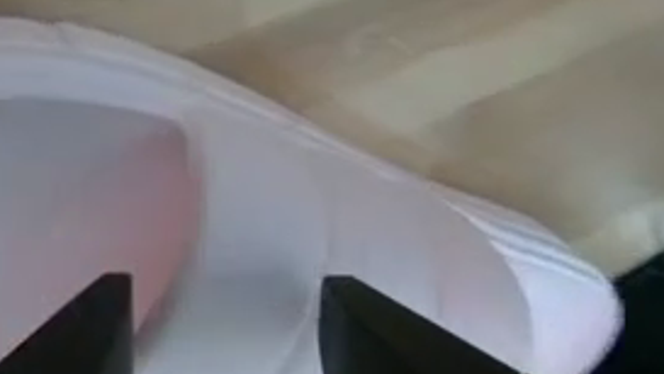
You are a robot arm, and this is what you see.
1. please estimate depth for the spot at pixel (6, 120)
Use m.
That's 0.118 metres.
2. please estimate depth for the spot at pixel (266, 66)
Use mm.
About 161 millimetres.
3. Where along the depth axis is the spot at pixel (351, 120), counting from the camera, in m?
Looks like 0.188 metres.
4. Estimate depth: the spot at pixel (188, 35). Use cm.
Maybe 14.4 centimetres.
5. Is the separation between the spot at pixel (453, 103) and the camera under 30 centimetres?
yep
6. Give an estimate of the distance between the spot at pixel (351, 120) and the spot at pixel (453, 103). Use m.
Around 0.032 metres, point to point.
